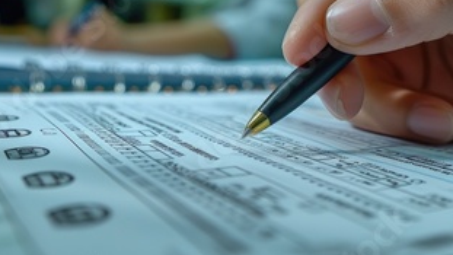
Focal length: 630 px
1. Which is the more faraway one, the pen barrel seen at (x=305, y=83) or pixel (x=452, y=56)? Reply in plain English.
My answer is pixel (x=452, y=56).
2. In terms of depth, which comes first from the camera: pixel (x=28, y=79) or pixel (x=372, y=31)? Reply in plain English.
The nearer one is pixel (x=372, y=31).
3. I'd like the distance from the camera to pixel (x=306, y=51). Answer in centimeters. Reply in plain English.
About 18.7 centimeters from the camera.
